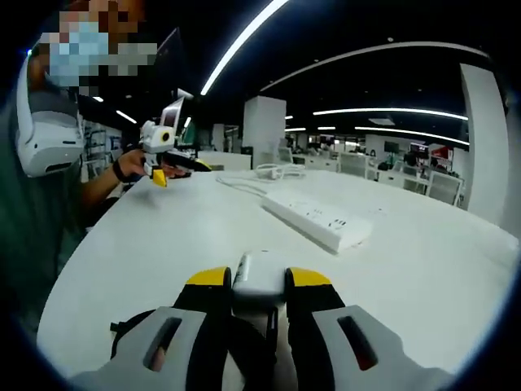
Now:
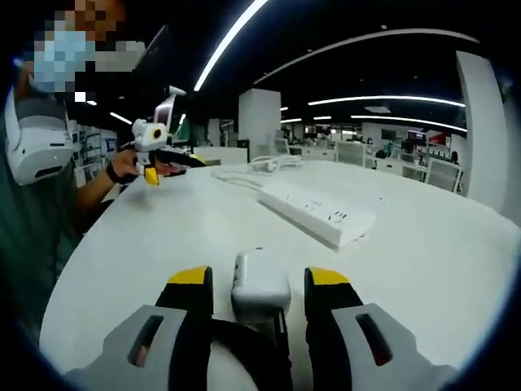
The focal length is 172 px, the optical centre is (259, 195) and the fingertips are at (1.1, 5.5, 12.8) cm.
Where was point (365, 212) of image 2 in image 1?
[363, 220]
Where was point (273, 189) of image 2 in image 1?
[277, 196]
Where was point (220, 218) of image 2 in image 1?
[223, 222]
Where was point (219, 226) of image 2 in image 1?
[223, 228]
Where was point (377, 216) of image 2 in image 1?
[375, 225]
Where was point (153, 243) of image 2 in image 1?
[159, 242]
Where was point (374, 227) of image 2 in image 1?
[373, 235]
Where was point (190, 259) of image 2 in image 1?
[195, 258]
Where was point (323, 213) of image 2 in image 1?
[324, 220]
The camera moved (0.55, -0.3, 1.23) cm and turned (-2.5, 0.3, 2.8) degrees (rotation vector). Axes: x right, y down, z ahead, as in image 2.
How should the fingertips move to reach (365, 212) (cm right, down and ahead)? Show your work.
Same point in image 1: (363, 220)
Lens distortion: too large to triangulate
Estimated depth ≈ 21.5 cm
Right of the camera ≈ 15.2 cm
Down from the camera ≈ 2.4 cm
Offset = (right, down, depth) - fingertips = (15.2, 2.4, 21.5) - (1.1, 5.5, 12.8) = (14.1, -3.1, 8.7) cm
Would closing now pinch that exact spot? no
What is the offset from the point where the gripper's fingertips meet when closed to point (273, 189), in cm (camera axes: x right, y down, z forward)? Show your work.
Same point in image 1: (277, 196)
Lens distortion: small
Corrected for the turn = (277, 196) rotated by (2.5, -0.3, -2.8) degrees = (276, 188)
Disparity in x = 276 - 273 = 3 px, too small to triangulate
Estimated depth ≈ 32.7 cm
Right of the camera = (x - centre x) * depth / focal length = (273 - 259) * 32.7 / 172 = 2.7 cm
Down from the camera = (y - centre y) * depth / focal length = (189 - 195) * 32.7 / 172 = -1.1 cm
Offset = (right, down, depth) - fingertips = (2.7, -1.1, 32.7) - (1.1, 5.5, 12.8) = (1.6, -6.6, 19.9) cm
Would closing now pinch that exact spot? no
